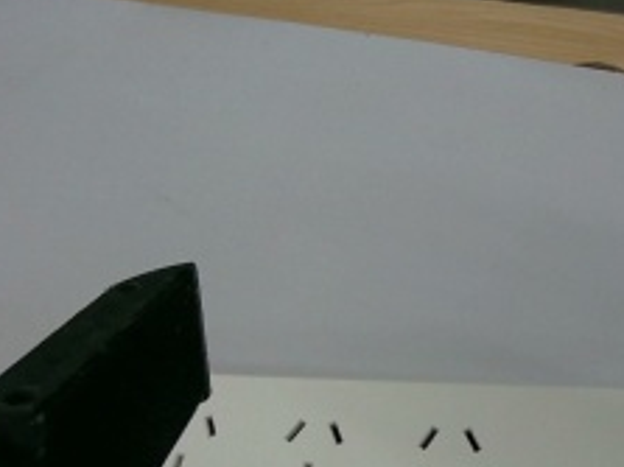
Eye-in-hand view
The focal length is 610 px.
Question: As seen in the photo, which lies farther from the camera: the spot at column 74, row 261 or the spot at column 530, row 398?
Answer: the spot at column 74, row 261

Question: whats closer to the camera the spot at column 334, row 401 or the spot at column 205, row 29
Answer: the spot at column 334, row 401

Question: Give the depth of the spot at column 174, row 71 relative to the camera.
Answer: 43.3 centimetres

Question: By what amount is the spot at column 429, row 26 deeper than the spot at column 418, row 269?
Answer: 17.3 centimetres

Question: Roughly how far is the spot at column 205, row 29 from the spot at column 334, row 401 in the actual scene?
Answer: 34.3 centimetres

